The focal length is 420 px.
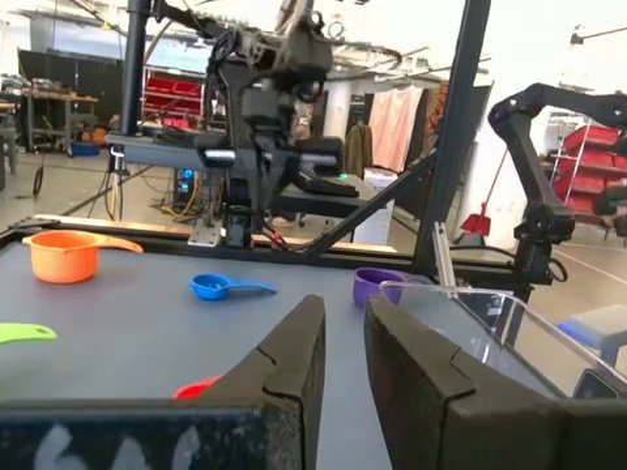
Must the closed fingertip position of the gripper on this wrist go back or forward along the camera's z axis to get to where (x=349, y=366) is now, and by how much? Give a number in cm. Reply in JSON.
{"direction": "forward", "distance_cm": 35.3}

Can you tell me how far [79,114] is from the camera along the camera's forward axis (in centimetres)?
463.4

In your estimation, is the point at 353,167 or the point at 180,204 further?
the point at 353,167

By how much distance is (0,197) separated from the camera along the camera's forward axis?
151.72 inches

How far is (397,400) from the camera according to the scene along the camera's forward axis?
78 millimetres

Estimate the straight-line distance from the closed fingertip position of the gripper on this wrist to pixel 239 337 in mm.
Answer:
407

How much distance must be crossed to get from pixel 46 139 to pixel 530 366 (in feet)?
17.84

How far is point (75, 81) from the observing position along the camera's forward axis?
452.6 cm

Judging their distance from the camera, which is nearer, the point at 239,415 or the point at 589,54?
the point at 239,415

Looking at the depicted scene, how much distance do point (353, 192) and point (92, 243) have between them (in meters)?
0.73

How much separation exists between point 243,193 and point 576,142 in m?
4.15

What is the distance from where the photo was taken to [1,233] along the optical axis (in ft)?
2.23

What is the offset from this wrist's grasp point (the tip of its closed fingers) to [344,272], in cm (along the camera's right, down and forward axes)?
(4.6, 4.7, 65.2)

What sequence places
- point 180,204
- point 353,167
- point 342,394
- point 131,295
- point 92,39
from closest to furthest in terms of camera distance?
point 342,394, point 131,295, point 180,204, point 353,167, point 92,39

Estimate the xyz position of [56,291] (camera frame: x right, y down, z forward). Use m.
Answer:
(-0.336, 0.074, 0.545)

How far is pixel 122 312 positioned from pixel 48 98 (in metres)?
5.04

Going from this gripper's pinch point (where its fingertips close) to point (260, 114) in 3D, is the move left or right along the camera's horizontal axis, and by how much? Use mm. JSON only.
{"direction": "left", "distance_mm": 69}

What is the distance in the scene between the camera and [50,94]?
14.519ft

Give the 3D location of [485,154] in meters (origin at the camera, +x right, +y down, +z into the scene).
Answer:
(1.584, -0.741, 3.932)

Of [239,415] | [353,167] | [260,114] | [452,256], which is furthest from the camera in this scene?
[353,167]

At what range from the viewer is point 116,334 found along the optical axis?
0.46 m

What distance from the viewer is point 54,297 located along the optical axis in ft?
1.73

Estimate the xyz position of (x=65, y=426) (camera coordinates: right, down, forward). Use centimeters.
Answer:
(-2.1, 1.6, 3.5)

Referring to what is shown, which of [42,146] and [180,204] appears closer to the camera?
[180,204]

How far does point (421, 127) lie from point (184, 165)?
12.285ft

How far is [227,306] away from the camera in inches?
22.46

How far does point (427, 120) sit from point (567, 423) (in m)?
4.69
